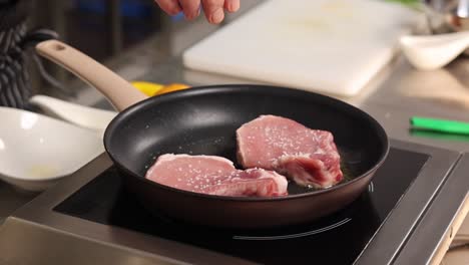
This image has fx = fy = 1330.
In this image, is the light colored pan handle at pixel (91, 73) narrower than 0.05 meters?
yes
please estimate depth for the frying pan at pixel (216, 137)
Tell me briefly.
Somewhere near 1.39 meters.
Tell me the distance between the frying pan at pixel (216, 137) and the light colored pan handle at pixel (91, 73). Answer in a sentence.
My estimate is 0.15 meters.
